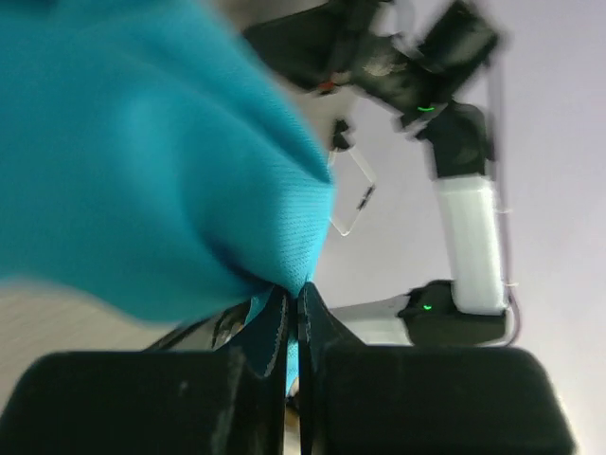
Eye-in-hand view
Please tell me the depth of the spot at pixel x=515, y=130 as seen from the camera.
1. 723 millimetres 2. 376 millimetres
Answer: 1.
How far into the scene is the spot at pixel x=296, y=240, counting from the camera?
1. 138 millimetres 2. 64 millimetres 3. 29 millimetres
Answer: 1.
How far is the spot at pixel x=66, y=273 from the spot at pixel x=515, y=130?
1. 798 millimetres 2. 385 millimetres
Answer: 1.
